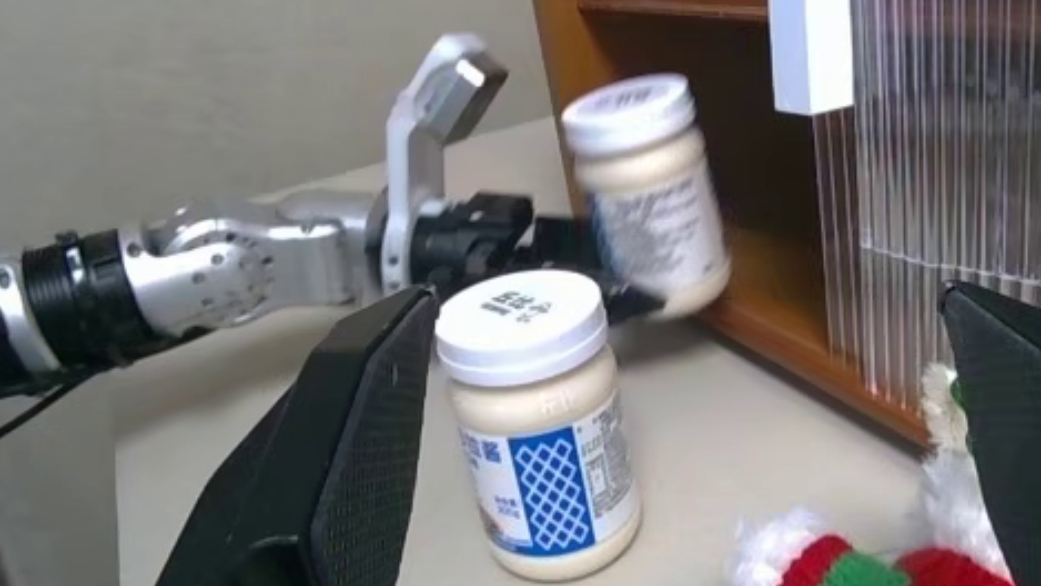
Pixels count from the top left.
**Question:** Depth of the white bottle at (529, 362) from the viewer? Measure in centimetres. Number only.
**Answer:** 27.3

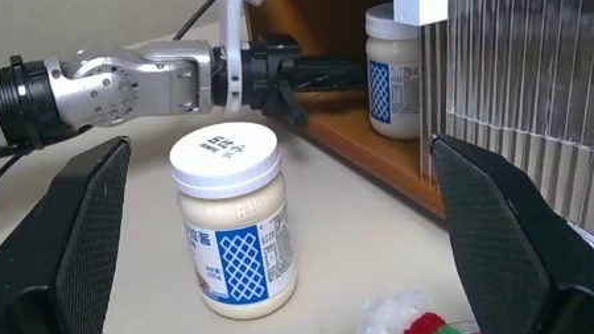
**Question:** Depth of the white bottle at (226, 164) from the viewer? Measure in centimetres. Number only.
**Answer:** 25.7

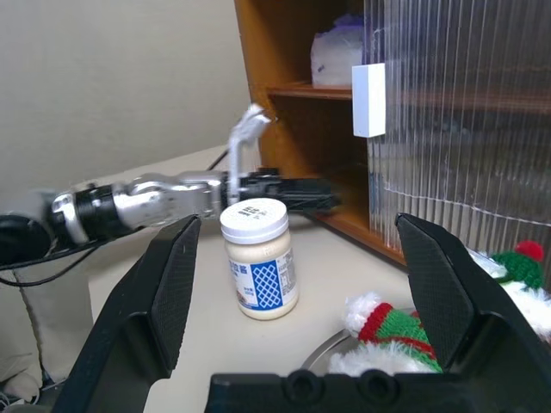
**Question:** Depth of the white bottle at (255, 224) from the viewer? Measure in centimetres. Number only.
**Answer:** 27.1

